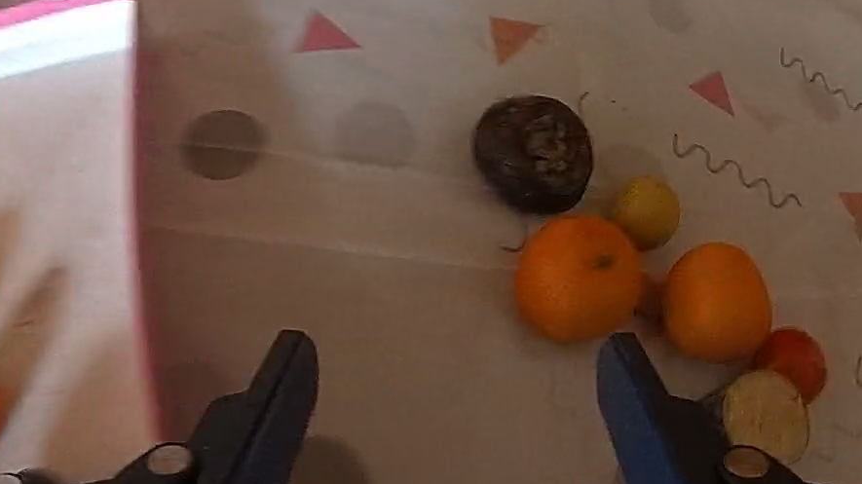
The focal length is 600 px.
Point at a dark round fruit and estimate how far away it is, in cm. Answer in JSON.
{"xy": [533, 153], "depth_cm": 20.0}
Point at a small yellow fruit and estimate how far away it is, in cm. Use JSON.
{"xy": [647, 211], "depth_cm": 20.1}
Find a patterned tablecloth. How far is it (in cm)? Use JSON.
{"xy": [460, 51], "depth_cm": 24.8}
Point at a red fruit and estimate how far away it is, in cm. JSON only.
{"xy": [797, 356], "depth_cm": 17.3}
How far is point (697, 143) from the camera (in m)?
0.25
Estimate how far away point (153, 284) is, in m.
0.17
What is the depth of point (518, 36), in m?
0.26
